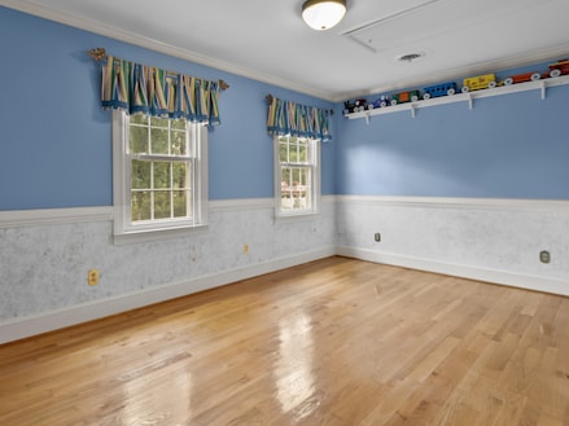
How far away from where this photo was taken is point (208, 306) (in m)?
3.34

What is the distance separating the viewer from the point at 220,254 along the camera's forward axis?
3.97 m

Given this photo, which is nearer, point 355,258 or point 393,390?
point 393,390

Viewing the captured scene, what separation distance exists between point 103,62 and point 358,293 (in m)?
3.33

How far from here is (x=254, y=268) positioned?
4371 mm

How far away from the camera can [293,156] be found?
5056mm

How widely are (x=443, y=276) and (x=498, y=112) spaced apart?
6.65 feet

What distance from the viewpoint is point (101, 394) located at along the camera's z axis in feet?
6.32

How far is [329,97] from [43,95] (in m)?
4.06

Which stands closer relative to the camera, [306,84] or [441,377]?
[441,377]

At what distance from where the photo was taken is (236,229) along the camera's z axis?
415 cm

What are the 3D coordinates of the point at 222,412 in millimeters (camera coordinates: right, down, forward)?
(-330, 1007, 1847)

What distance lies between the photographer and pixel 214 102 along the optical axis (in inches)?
144

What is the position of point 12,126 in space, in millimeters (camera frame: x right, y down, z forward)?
(-2021, -643, 2343)

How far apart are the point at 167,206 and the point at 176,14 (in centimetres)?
178

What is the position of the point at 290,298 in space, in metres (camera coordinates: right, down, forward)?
(0.04, 0.84, 3.65)

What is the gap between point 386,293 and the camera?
3.93 metres

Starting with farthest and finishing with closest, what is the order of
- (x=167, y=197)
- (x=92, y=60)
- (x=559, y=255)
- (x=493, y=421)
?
(x=559, y=255), (x=167, y=197), (x=92, y=60), (x=493, y=421)

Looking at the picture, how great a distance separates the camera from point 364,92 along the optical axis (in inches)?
209

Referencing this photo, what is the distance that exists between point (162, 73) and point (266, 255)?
250cm

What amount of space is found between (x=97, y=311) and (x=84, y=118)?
165cm

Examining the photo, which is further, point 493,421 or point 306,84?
point 306,84

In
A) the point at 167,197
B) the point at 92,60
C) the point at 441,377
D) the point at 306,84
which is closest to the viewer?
the point at 441,377
